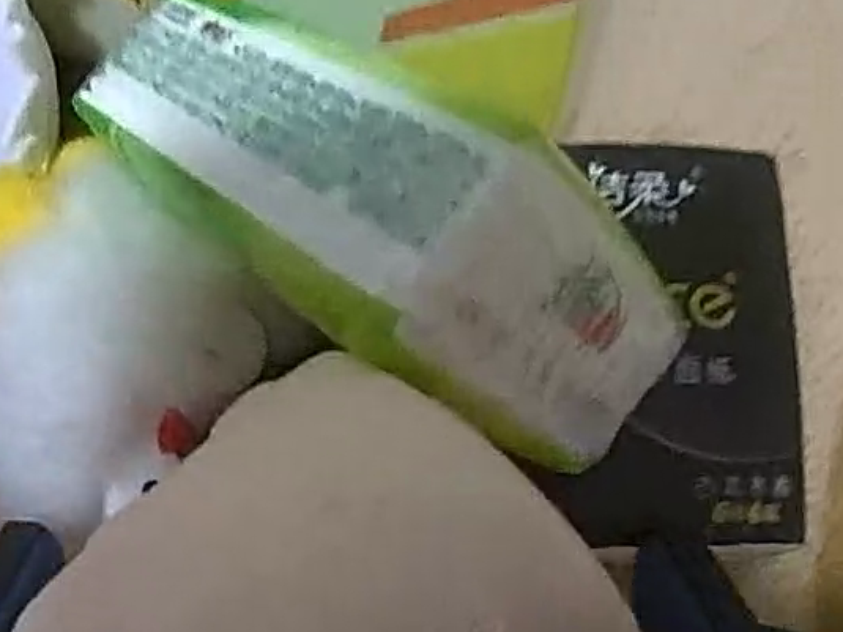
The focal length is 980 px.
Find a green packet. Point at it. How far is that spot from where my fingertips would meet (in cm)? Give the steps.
Where the fingertips would meet: at (357, 553), depth ≈ 12.9 cm
Green packet: at (437, 238), depth ≈ 9.0 cm
Ahead = object depth - fingertip depth = 9.0 - 12.9 = -3.9 cm
Right of the fingertips ≈ 0.7 cm
Down from the fingertips ≈ -4.1 cm
Total distance = √(ahead² + right² + down²) = √((-3.9)² + 0.7² + (-4.1)²) = 5.7 cm
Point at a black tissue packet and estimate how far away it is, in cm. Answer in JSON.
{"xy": [709, 451], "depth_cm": 13.1}
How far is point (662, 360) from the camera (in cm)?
12.4
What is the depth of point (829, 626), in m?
0.14
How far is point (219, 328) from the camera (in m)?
0.12
